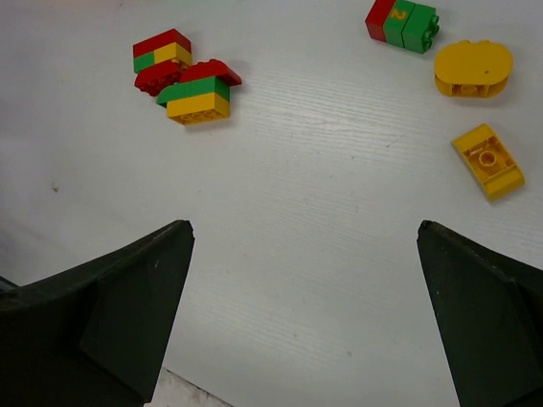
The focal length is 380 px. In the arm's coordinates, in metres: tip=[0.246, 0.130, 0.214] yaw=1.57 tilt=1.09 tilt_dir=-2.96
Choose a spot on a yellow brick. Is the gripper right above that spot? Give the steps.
Yellow brick: pixel (173, 52)
Where the gripper would land: (384, 243)
Error right in the image ≈ -0.230 m
Error up in the image ≈ 0.221 m
Image right, in the arm's axes = (cos(yaw), sin(yaw)) = (cos(1.57), sin(1.57)) = (0.001, 1.000)
Image up, in the arm's axes = (-sin(yaw), cos(yaw)) = (-1.000, 0.001)
Move = error right × image right + error up × image up = -0.230 × (0.001, 1.000) + 0.221 × (-1.000, 0.001) = (-0.221, -0.230) m
Target = tip + move = (0.246, 0.130) + (-0.221, -0.230) = (0.025, -0.100) m
Length of the move = √((-0.221)² + (-0.230)²) = 0.319 m
Lined up (within 0.02 m)? 0.319 ≥ 0.02, so no
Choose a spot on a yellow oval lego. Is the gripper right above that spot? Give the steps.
Yellow oval lego: pixel (469, 69)
Where the gripper would land: (384, 243)
Error right in the image ≈ 0.082 m
Error up in the image ≈ 0.144 m
Image right, in the arm's axes = (cos(yaw), sin(yaw)) = (cos(1.57), sin(1.57)) = (0.001, 1.000)
Image up, in the arm's axes = (-sin(yaw), cos(yaw)) = (-1.000, 0.001)
Move = error right × image right + error up × image up = 0.082 × (0.001, 1.000) + 0.144 × (-1.000, 0.001) = (-0.144, 0.082) m
Target = tip + move = (0.246, 0.130) + (-0.144, 0.082) = (0.102, 0.212) m
Length of the move = √((-0.144)² + 0.082²) = 0.166 m
Lined up (within 0.02 m)? 0.166 ≥ 0.02, so no
